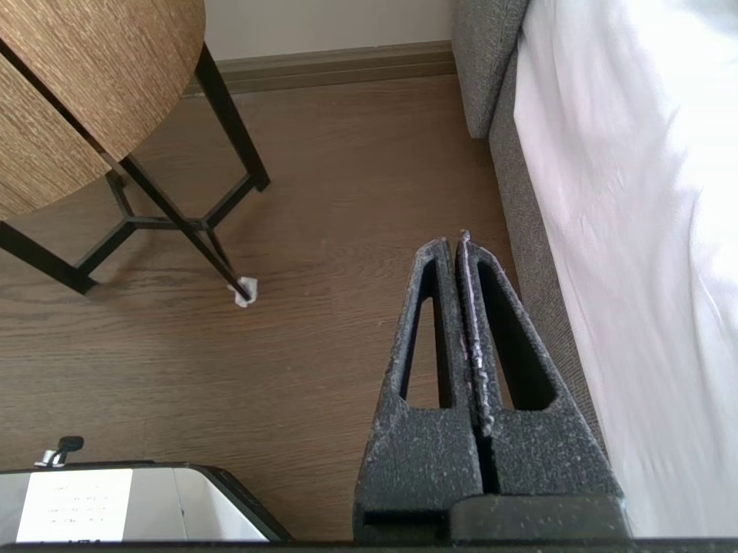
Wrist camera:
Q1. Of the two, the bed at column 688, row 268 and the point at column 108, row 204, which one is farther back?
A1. That would be the point at column 108, row 204.

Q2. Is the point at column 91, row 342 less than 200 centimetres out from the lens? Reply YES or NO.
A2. YES

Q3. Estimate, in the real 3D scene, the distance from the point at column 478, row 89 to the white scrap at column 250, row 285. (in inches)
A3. The distance is about 20.4 inches.

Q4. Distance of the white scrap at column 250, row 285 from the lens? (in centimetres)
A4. Approximately 92.3 centimetres.

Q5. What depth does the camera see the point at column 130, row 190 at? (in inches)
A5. Somewhere near 39.3 inches.

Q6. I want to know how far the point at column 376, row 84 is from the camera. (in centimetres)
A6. Estimated at 106.1 centimetres.

